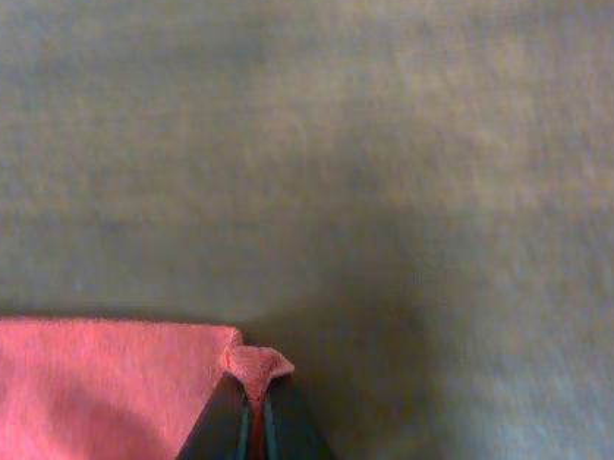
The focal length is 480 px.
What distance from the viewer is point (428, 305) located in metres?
0.103

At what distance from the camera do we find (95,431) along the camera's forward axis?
0.105 m

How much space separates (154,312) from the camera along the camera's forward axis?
0.109m

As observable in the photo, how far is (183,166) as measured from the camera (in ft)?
0.372

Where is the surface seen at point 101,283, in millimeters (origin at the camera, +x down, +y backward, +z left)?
(13, -111, 50)

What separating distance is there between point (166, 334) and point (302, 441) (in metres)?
0.053

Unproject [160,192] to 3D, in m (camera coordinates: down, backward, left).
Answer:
(-0.009, -0.113, 0.036)

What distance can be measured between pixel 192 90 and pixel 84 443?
3.45 inches

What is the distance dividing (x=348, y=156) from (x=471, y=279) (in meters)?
0.037

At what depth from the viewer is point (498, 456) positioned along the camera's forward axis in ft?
0.320

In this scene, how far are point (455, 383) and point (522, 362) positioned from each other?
1.4cm

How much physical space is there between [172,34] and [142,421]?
95mm

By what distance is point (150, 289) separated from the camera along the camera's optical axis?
110 mm

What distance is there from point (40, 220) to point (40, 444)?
2.12 inches

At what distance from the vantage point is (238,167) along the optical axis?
0.112 metres

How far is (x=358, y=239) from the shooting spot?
107 millimetres

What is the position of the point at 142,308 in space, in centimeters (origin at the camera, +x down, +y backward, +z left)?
(1.8, -10.9, 3.9)

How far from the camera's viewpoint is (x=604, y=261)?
10.1cm
